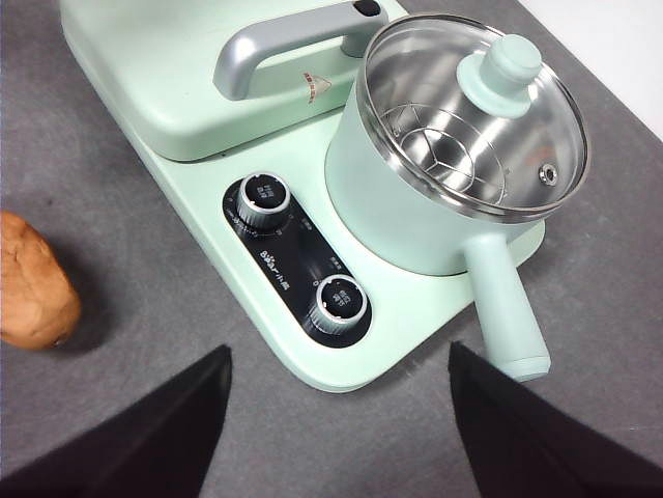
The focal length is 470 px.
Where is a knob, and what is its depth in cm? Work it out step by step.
Pixel: (263, 199)
Edges: (264, 172), (264, 228)
Size in the image = 228 − 172 = 56 px
True size ≈ 3.7 cm
Depth = focal length × true size / size in the image = 470 × 3.7 / 56 = 31.1 cm
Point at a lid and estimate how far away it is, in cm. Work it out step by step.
Pixel: (484, 135)
Edges: (357, 80), (587, 157)
Size in the image = √((587 − 357)² + (157 − 80)²) = 243 px
True size ≈ 15.8 cm
Depth = focal length × true size / size in the image = 470 × 15.8 / 243 = 30.6 cm
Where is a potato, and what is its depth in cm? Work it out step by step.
Pixel: (39, 298)
Edges: (40, 234), (40, 348)
Size in the image = 348 − 234 = 114 px
True size ≈ 6.7 cm
Depth = focal length × true size / size in the image = 470 × 6.7 / 114 = 27.6 cm
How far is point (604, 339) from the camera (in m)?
0.43
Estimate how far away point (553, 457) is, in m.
0.07
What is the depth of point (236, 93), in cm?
30.8
